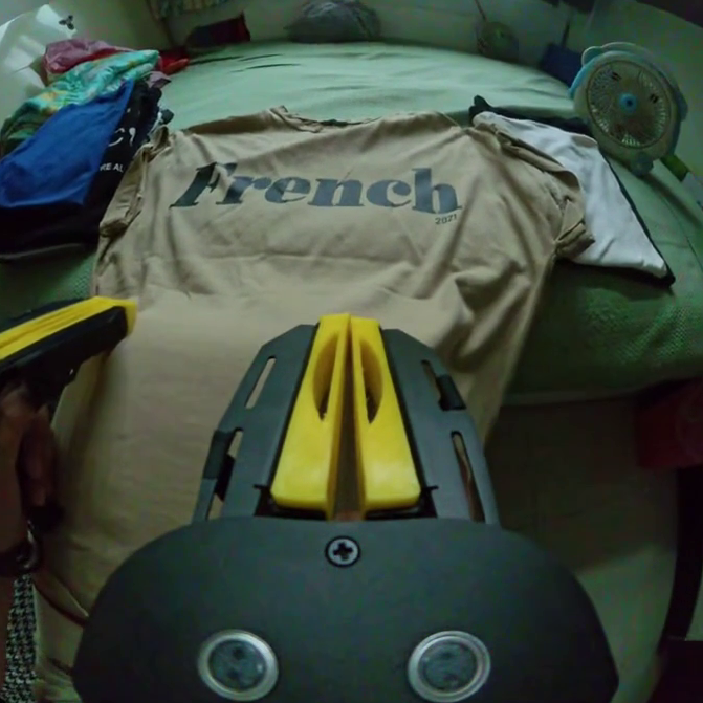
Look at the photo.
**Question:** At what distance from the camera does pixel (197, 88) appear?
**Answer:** 64.7 cm

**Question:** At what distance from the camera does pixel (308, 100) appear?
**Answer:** 51.5 cm

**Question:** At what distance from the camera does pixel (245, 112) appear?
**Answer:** 48.6 cm

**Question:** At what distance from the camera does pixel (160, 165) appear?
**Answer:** 40.4 cm

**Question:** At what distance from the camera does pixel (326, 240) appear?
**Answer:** 33.1 cm

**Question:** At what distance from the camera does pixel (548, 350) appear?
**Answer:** 31.2 cm

